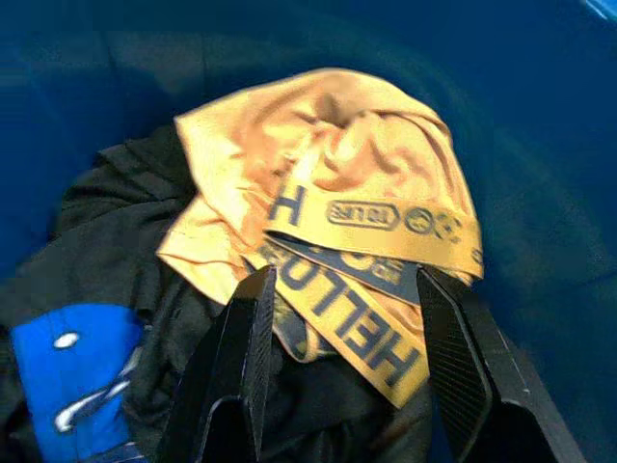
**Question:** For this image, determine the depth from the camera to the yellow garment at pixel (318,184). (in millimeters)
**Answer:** 202 millimeters.

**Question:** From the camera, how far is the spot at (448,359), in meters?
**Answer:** 0.086 meters.

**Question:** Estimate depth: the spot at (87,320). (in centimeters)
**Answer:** 18.1 centimeters.

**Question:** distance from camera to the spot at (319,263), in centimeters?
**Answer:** 19.2 centimeters.

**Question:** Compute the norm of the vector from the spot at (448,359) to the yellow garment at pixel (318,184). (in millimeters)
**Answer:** 129 millimeters.

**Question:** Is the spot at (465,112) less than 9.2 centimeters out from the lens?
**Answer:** No.

